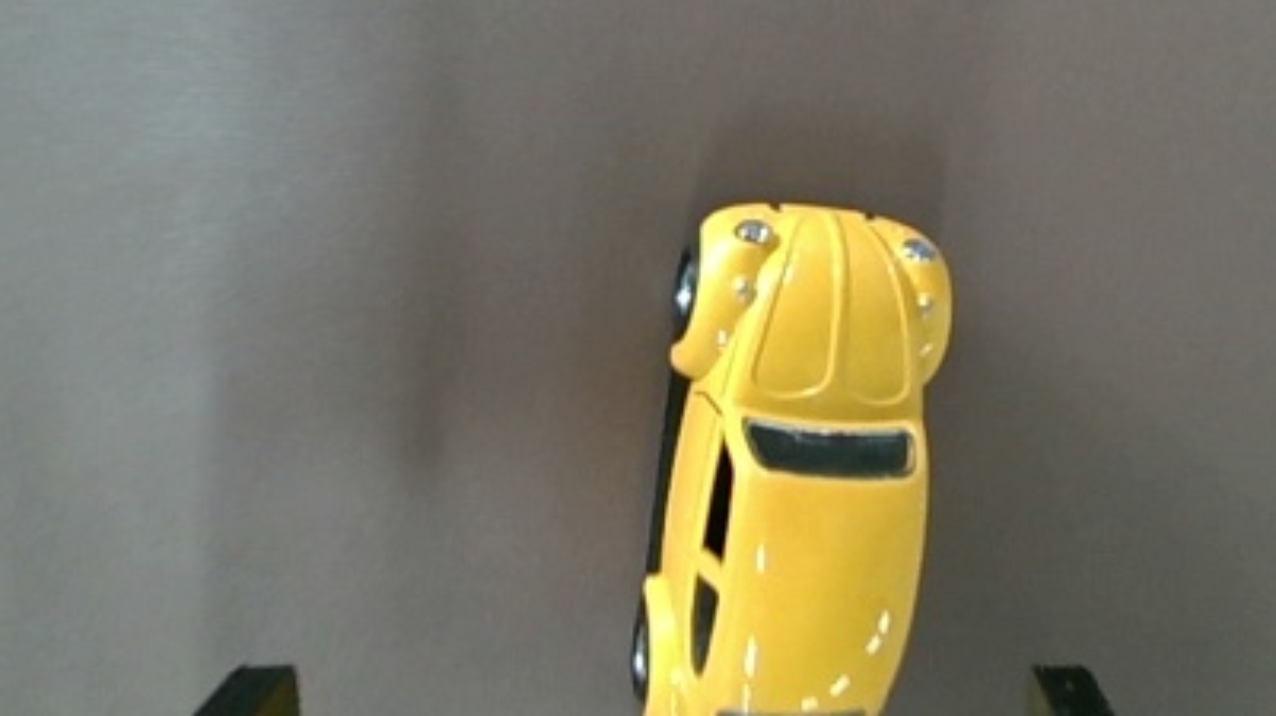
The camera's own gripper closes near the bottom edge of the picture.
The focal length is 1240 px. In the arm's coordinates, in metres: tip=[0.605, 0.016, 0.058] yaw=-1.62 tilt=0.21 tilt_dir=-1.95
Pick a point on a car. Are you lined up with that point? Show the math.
Car: at (787, 501)
Where the gripper would land: (617, 509)
Error right in the picture ≈ 0.024 m
Error up in the picture ≈ 0.012 m
Picture right, in the arm's axes = (cos(yaw), sin(yaw)) = (cos(-1.62), sin(-1.62)) = (-0.049, -0.999)
Picture up, in the arm's axes = (-sin(yaw), cos(yaw)) = (0.999, -0.049)
Move = error right × picture right + error up × picture up = 0.024 × (-0.049, -0.999) + 0.012 × (0.999, -0.049) = (0.011, -0.025) m
Goal = tip + move = (0.605, 0.016) + (0.011, -0.025) = (0.616, -0.009) m
Length of the move = √(0.011² + (-0.025)²) = 0.027 m
Lined up (within 0.02 m)? 0.027 ≥ 0.02, so no
